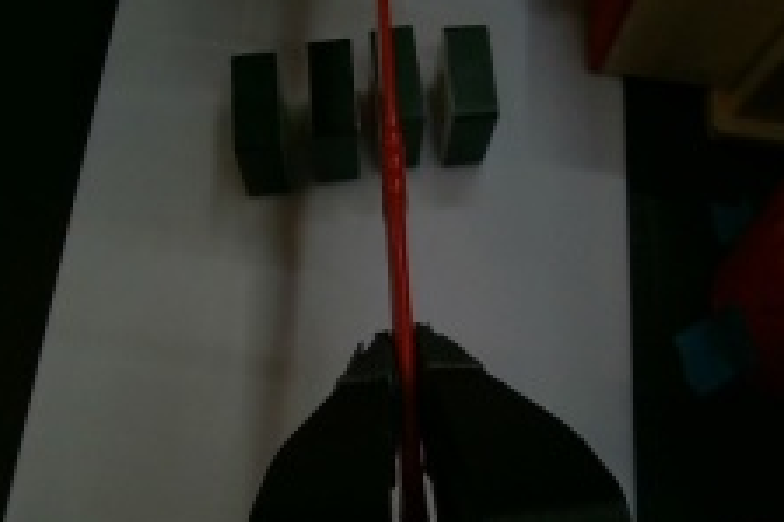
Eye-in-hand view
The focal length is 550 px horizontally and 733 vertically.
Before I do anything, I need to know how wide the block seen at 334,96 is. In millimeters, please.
19 millimeters
